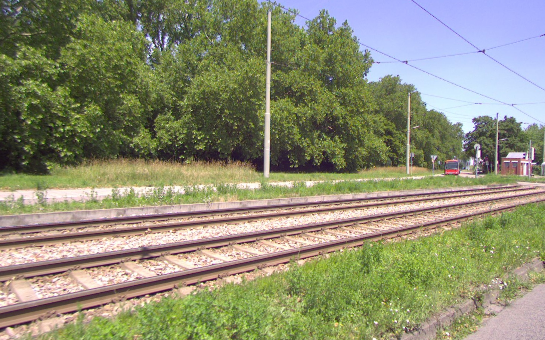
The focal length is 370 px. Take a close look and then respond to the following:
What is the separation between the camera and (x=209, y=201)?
1115 cm

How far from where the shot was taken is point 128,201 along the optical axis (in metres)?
9.66

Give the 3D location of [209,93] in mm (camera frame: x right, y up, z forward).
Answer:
(-6437, 7524, 37682)

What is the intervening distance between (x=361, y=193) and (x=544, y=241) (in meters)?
9.83

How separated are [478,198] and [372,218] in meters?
9.89

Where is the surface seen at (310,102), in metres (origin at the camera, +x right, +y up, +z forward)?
(4.13, 7.14, 40.80)

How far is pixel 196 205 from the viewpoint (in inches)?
412

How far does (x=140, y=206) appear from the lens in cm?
937

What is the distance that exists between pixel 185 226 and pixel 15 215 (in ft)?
11.3

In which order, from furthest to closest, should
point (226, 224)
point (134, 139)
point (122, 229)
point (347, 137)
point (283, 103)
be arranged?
point (347, 137), point (283, 103), point (134, 139), point (226, 224), point (122, 229)

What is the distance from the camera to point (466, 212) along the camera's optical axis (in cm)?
1218

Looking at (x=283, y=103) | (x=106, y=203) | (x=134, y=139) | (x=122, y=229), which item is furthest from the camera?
(x=283, y=103)

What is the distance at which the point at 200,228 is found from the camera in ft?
25.4

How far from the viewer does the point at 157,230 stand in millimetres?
7221

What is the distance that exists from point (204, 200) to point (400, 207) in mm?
6606

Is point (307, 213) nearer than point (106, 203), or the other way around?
point (106, 203)

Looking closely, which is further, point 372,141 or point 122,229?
point 372,141

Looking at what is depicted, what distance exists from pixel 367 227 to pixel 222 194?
5212mm

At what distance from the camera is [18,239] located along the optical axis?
5643mm

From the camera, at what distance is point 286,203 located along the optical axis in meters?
11.9

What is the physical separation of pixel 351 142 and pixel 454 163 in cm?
3802

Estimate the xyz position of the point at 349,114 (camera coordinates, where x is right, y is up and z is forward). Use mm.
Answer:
(10089, 7026, 48513)
